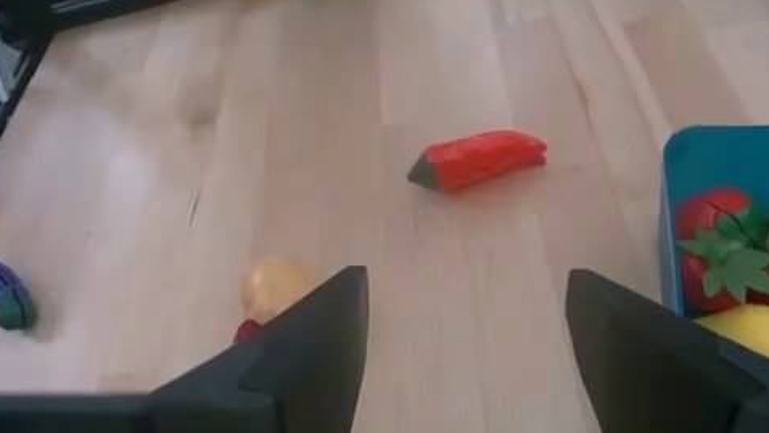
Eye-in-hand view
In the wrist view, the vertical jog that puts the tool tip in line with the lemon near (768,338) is 0.068 metres down.
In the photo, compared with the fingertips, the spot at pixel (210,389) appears lower.
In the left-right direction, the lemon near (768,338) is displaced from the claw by 0.136 metres to the right.
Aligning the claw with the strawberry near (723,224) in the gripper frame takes 0.135 metres to the right and 0.034 metres down.
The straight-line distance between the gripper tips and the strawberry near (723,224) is 0.193 metres.
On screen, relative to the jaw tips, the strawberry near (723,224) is higher.
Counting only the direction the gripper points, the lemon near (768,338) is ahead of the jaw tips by 0.088 metres.
